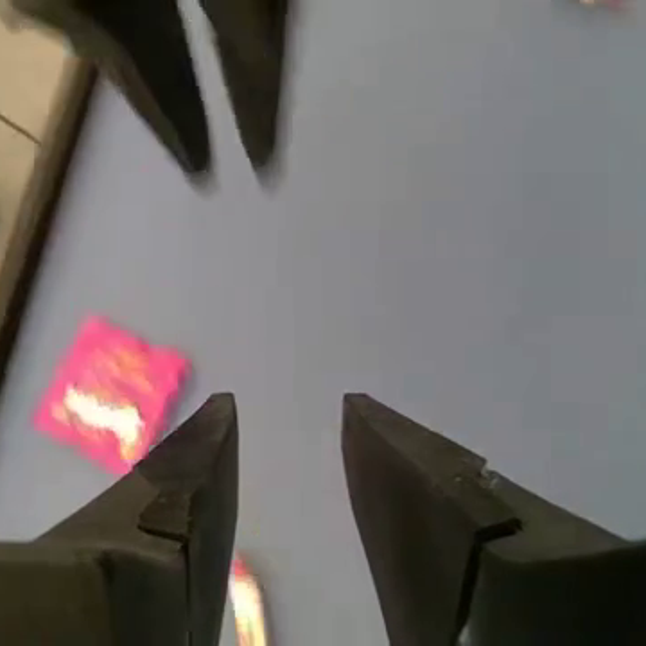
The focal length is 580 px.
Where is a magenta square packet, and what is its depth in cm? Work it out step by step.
Pixel: (110, 397)
Opposite edges: (83, 450), (141, 341)
Size in the image = √((141 - 83)² + (450 - 341)²) = 123 px
Real size ≈ 7.0 cm
Distance = focal length × real size / size in the image = 580 × 7.0 / 123 = 33.0 cm
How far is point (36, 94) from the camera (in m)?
2.06
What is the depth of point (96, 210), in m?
0.40
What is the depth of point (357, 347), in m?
0.28
